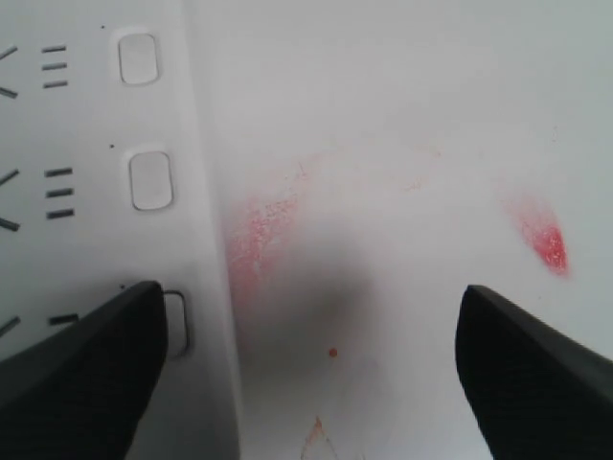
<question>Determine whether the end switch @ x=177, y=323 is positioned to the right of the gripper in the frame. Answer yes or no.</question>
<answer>No</answer>
